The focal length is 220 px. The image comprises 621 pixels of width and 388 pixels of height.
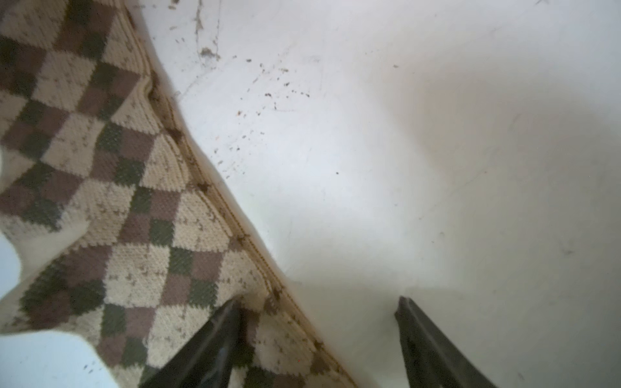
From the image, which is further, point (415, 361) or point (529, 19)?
point (529, 19)

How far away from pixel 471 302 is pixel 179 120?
0.155 m

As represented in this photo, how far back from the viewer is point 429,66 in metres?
0.102

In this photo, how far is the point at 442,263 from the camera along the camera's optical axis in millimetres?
97

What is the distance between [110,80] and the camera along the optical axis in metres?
0.100

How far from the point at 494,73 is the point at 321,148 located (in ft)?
0.281

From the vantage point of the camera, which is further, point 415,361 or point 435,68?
point 435,68

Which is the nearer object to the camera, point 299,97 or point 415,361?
point 415,361

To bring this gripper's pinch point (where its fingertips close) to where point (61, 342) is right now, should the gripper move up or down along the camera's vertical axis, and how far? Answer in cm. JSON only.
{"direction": "down", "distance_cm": 1.8}

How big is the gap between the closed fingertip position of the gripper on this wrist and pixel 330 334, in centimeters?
1.4

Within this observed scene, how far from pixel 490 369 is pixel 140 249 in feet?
0.531

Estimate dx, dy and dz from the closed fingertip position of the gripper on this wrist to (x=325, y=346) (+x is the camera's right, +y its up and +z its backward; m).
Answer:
(0.005, -0.016, -0.004)

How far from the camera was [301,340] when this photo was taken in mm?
94

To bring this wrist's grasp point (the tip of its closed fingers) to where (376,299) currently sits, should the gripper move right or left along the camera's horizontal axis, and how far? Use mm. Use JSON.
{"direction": "right", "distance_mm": 27}

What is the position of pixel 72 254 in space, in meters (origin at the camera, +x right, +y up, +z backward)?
(-0.109, -0.027, -0.097)

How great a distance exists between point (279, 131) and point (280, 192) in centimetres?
2.7

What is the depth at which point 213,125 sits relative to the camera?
10.4 cm

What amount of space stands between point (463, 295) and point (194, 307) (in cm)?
11.9

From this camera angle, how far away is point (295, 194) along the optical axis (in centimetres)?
10.1

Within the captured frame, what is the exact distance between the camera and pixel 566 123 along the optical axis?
3.83 inches

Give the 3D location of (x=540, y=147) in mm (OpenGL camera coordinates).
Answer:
(100, 17, -97)

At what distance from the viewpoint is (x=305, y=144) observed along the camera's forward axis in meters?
0.102

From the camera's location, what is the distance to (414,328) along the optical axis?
0.254ft

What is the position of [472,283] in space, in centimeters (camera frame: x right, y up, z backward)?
(6.8, -3.9, -9.6)

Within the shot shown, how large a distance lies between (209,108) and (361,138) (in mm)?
74
